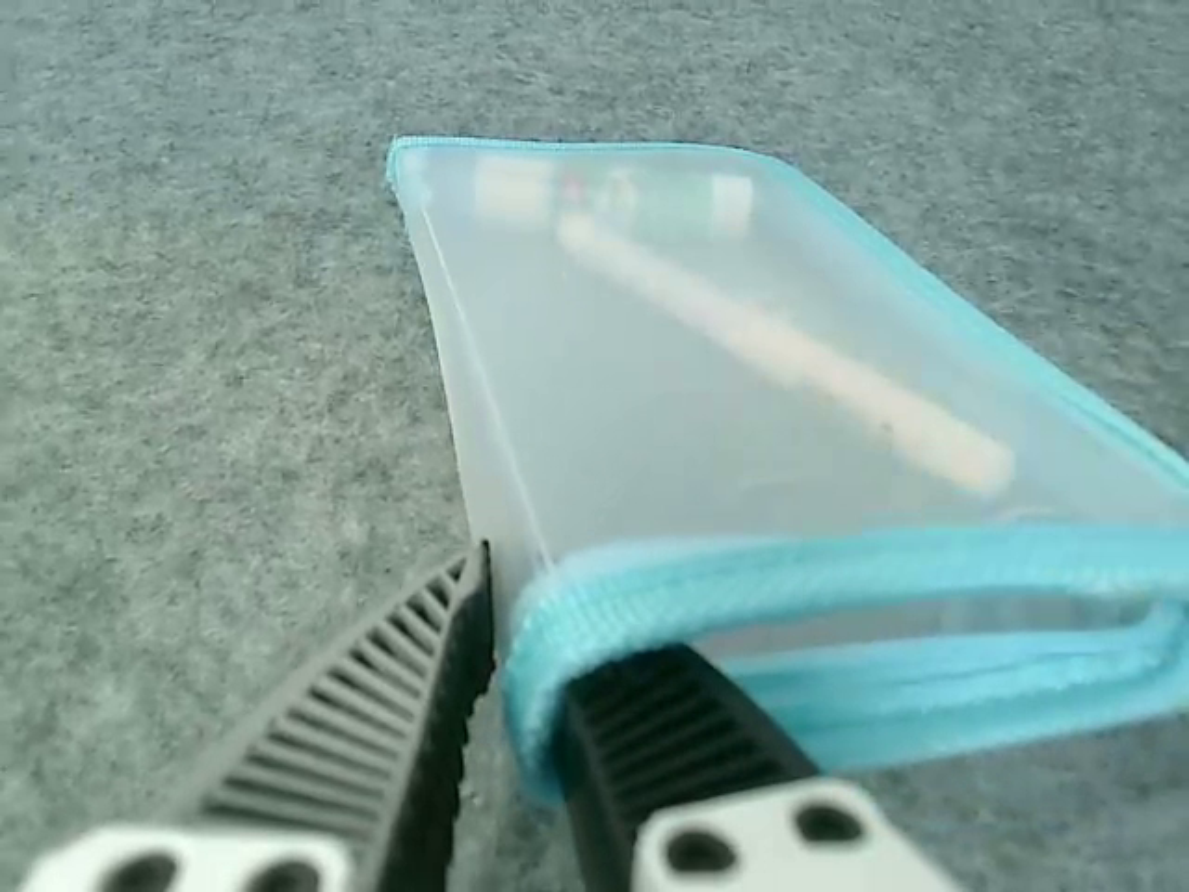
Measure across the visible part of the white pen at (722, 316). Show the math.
Real size ≈ 13.9 cm
Edge pixels: (560, 221), (1009, 484)
Apparent size = √((1009 − 560)² + (484 − 221)²) = 520 px
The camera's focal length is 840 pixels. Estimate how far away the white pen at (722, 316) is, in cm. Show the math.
Depth = focal length × real size ÷ apparent size = 840 × 13.9 ÷ 520 = 22.5 cm
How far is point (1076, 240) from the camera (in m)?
0.250
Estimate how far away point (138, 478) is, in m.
0.204
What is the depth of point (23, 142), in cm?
26.6
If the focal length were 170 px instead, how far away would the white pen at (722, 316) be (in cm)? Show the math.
Depth = focal length × real size ÷ apparent size = 170 × 13.9 ÷ 520 = 4.5 cm
